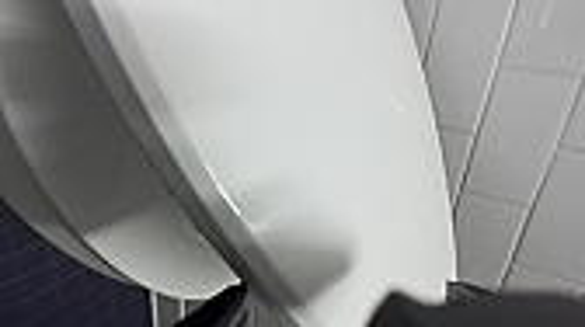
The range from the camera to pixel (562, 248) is 394 mm.
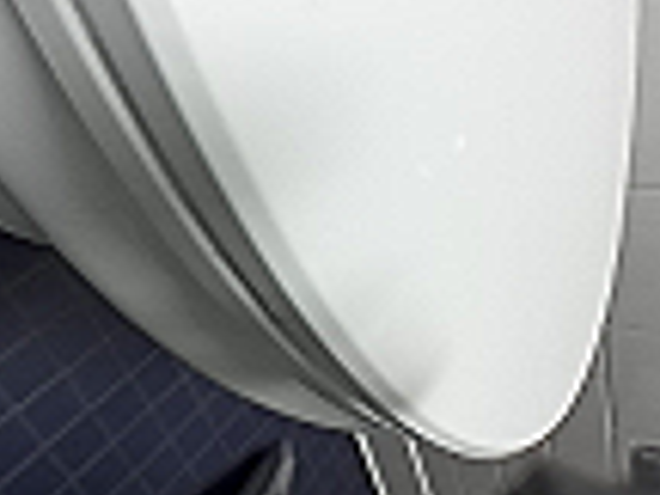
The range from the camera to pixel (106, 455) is 599 mm.
